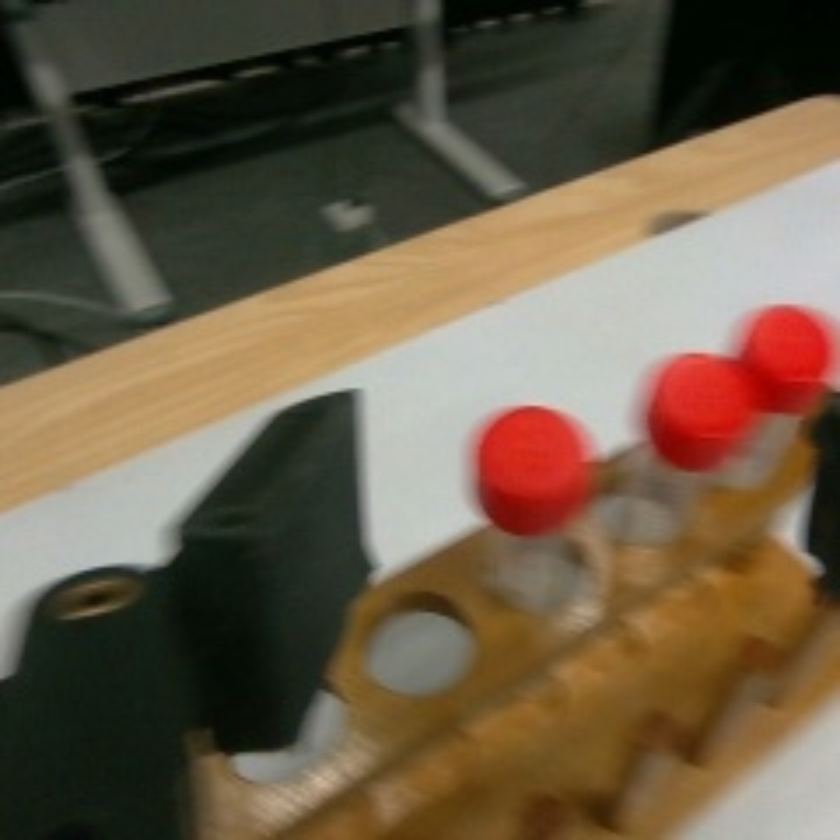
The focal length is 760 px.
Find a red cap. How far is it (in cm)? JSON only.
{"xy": [530, 446], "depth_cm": 11.9}
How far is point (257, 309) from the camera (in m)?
0.390
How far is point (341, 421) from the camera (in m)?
0.091
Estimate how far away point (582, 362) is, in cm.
34.2
